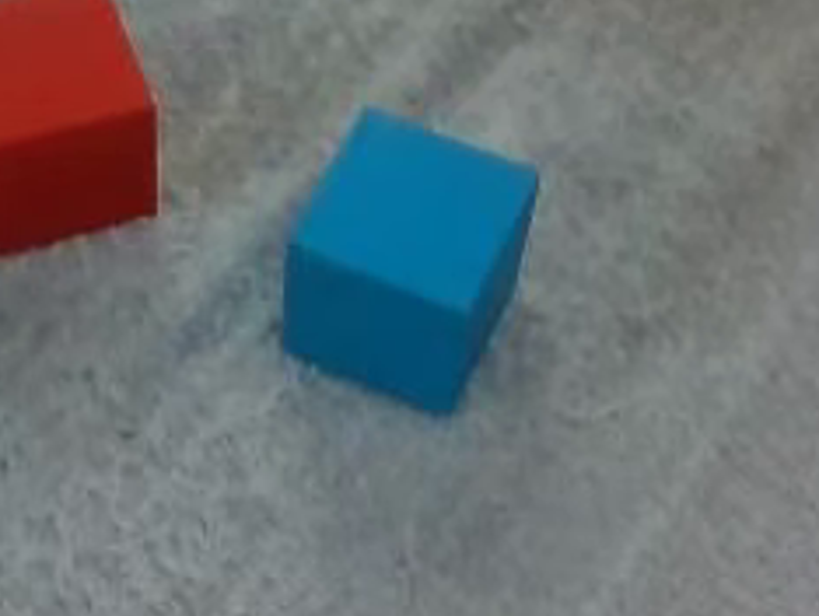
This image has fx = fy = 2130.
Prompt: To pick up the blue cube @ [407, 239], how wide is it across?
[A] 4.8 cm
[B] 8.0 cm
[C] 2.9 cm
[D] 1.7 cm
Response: [A]

